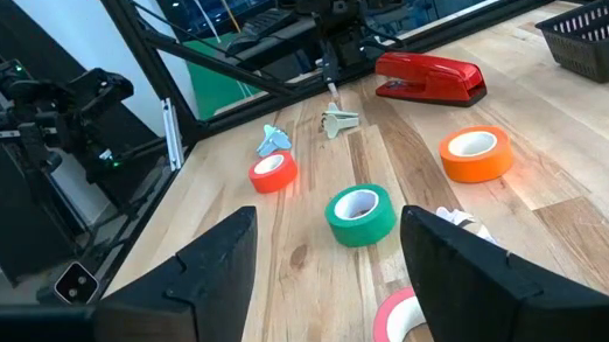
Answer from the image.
camera depth of the pink tape roll at (x=399, y=318) ... 23.9 cm
the red stapler at (x=433, y=79) measured width ... 6.0 cm
